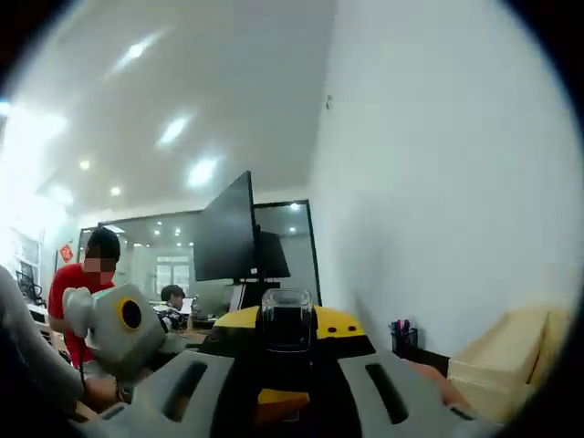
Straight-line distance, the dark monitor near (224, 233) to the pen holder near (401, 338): 751mm.
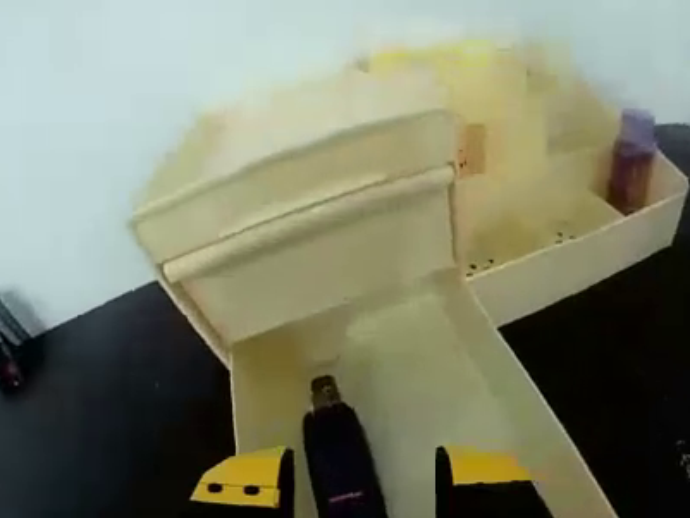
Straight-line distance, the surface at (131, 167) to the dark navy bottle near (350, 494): 332mm.
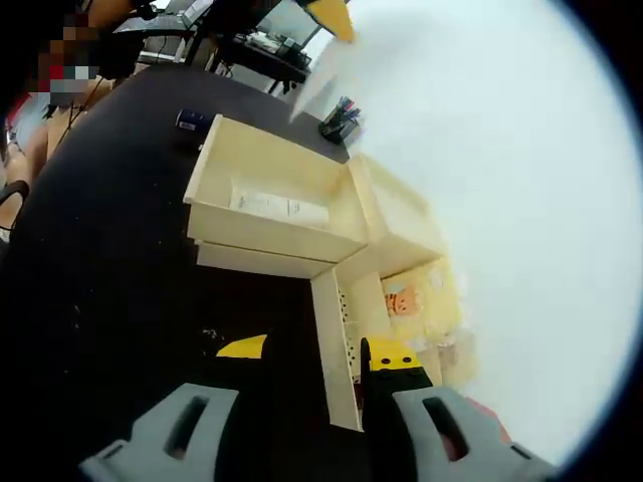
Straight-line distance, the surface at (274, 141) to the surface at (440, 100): 448mm.
